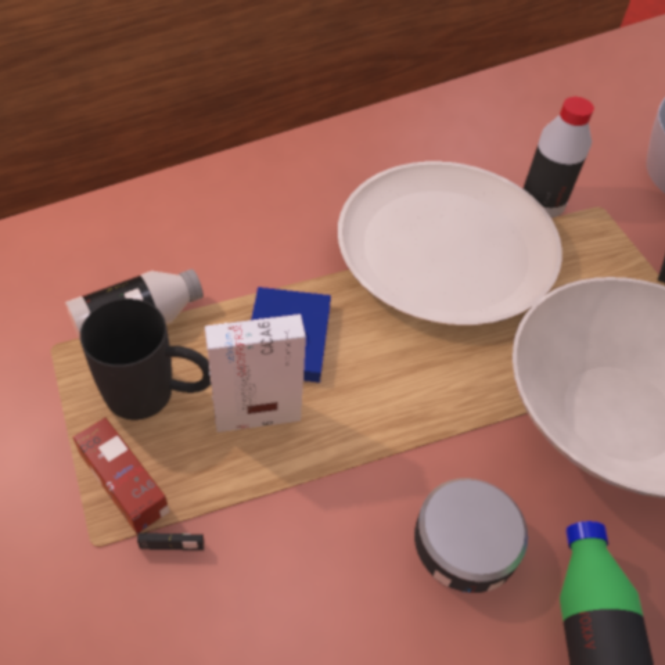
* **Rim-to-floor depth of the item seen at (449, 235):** 0.018m
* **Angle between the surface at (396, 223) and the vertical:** 90°
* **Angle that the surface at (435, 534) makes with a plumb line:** 89°
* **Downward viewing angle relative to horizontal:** 53°
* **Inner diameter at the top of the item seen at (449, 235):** 0.221m
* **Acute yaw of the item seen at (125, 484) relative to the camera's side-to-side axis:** 50°
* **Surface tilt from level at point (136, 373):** 90°
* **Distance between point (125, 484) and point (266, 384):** 0.138m
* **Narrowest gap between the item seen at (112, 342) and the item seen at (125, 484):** 0.015m
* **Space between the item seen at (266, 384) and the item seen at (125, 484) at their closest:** 0.074m
